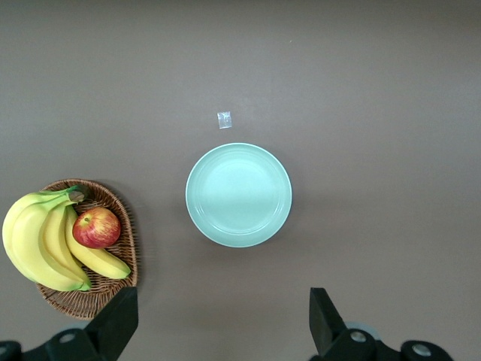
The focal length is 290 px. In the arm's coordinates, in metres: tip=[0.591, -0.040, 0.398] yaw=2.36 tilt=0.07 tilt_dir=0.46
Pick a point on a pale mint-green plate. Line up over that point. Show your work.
Pale mint-green plate: at (237, 189)
Spot straight below the gripper: (242, 184)
Offset right in the image ≈ -0.009 m
Offset up in the image ≈ -0.011 m
Image right, in the arm's axes = (cos(yaw), sin(yaw)) = (cos(2.36), sin(2.36)) = (-0.710, 0.704)
Image up, in the arm's axes = (-sin(yaw), cos(yaw)) = (-0.704, -0.710)
Move = offset right × image right + offset up × image up = -0.009 × (-0.710, 0.704) + (-0.011) × (-0.704, -0.710) = (0.014, 0.001) m
Target = tip + move = (0.591, -0.040) + (0.014, 0.001) = (0.605, -0.039) m
Length of the move = √(0.014² + 0.001²) = 0.014 m
Lined up before moving (within 0.02 m)? 0.014 < 0.02, so yes
